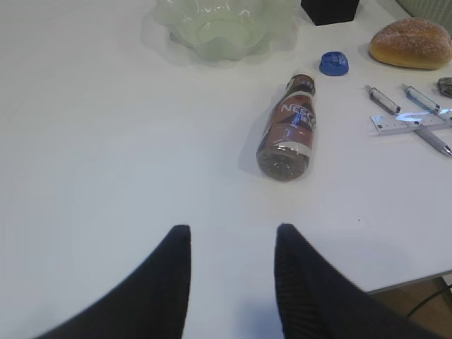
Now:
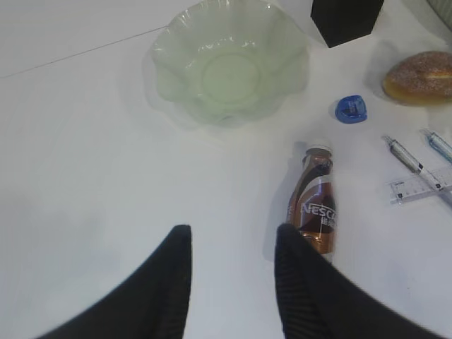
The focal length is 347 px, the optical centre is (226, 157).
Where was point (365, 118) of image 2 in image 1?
[347, 70]
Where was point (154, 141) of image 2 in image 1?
[142, 69]
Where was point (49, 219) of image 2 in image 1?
[17, 116]
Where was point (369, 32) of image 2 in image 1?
[351, 19]
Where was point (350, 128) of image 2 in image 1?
[333, 79]
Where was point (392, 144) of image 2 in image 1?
[371, 91]
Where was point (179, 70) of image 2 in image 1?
[177, 18]
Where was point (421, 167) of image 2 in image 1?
[399, 109]
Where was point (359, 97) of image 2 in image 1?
[342, 53]
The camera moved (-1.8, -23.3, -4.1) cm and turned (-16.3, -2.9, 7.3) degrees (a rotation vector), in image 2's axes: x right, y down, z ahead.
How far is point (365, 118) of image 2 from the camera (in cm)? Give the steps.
Match in image 1: (347, 70)
Lens distortion: small
Corrected for the turn = (347, 70) rotated by (16.3, 2.9, -7.3) degrees = (364, -69)
Shift in y = -69 - 118 = -187 px
Pixels from centre = -69 - 157 = -226 px
Depth = (focal length * move down - pixels from centre * move ahead) / shift = (347 * (-23.3) - (-226) * (-4.1)) / (-187) = (-8085.1 - 926.6) / (-187) = -9011.7 / (-187) = 48.2 cm
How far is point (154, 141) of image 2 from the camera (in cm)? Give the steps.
Match in image 1: (142, 69)
Lens distortion: small
Corrected for the turn = (142, 69) rotated by (16.3, 2.9, -7.3) degrees = (133, -33)
Shift in y = -33 - 141 = -174 px
Pixels from centre = -33 - 157 = -190 px
Depth = (focal length * move down - pixels from centre * move ahead) / shift = (347 * (-23.3) - (-190) * (-4.1)) / (-174) = (-8085.1 - 779) / (-174) = -8864.1 / (-174) = 50.9 cm
